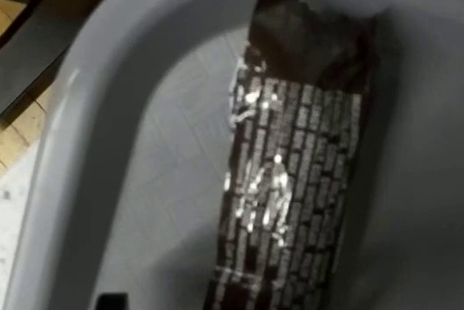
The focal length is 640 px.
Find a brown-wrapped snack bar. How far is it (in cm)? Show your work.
Pixel: (310, 61)
Endpoints: (221, 215), (339, 239)
Size in the image = sqrt((339 - 221)**2 + (239 - 215)**2) = 120 px
Real size ~ 2.7 cm
Distance from the camera = focal length * real size / size in the image = 640 * 2.7 / 120 = 14.4 cm
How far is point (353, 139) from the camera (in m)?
0.136
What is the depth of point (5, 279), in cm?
18.6
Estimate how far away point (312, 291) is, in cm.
14.4
